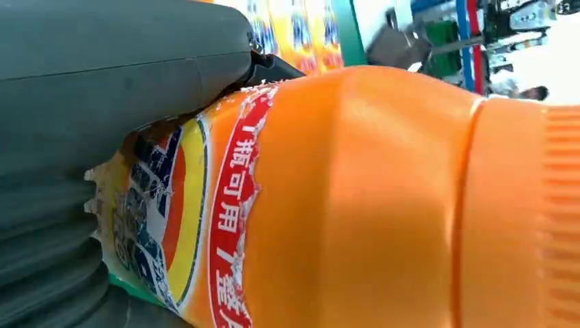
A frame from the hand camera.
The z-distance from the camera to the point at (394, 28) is 84.7 centimetres.
